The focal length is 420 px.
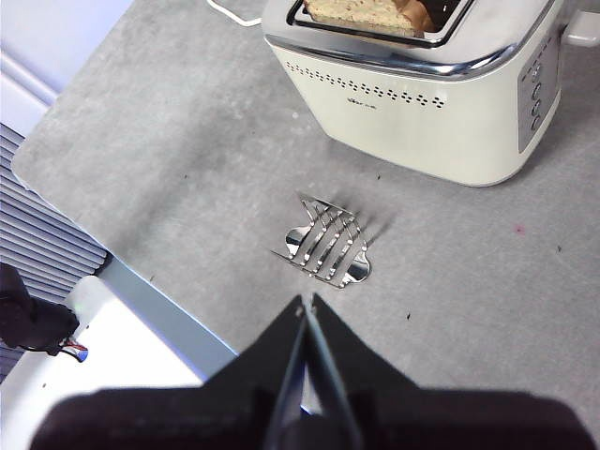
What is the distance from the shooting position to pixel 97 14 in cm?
127.6

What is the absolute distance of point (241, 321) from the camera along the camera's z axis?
0.48 meters

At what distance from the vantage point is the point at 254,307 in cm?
48.2

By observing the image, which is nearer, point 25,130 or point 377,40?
point 377,40

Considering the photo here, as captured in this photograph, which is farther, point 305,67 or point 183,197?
point 183,197

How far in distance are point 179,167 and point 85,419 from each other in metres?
0.61

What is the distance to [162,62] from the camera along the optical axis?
2.538 feet

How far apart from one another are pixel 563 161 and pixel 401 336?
0.23 meters

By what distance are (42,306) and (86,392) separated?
122 mm

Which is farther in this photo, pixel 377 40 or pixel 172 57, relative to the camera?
pixel 172 57

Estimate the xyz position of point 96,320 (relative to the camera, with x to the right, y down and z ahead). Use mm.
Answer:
(-290, 133, 583)

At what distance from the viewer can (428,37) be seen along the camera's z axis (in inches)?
11.94

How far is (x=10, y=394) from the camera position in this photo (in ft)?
1.94

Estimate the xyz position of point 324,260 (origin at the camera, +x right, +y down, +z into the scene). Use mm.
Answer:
(19, 41, 470)

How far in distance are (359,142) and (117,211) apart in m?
0.40

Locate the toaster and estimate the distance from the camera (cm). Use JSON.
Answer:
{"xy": [442, 95], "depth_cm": 31.0}

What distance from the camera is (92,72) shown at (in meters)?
0.86

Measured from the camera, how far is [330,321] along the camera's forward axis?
0.11m
